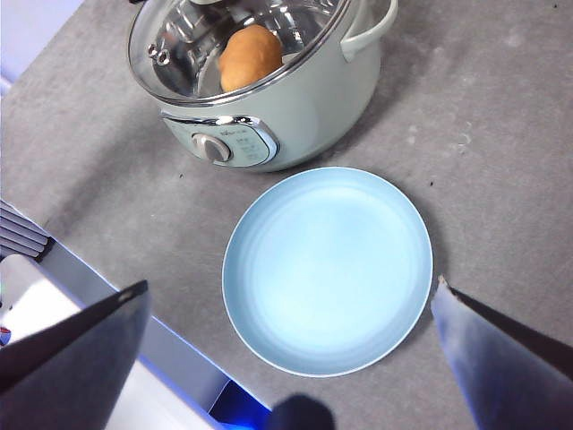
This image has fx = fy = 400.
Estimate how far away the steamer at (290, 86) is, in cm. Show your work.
True size ≈ 23.2 cm
Opposite edges: (141, 86), (375, 86)
Apparent size = 375 - 141 = 234 px
Depth = focal length * true size / apparent size = 400 * 23.2 / 234 = 39.7 cm
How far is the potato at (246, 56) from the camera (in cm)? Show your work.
True size ≈ 7.0 cm
Opposite edges: (218, 68), (280, 42)
Apparent size = sqrt((280 - 218)^2 + (68 - 42)^2) = 67 px
Depth = focal length * true size / apparent size = 400 * 7.0 / 67 = 41.8 cm
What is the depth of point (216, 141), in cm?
38.3
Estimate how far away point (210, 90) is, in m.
0.462
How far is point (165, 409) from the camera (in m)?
0.416
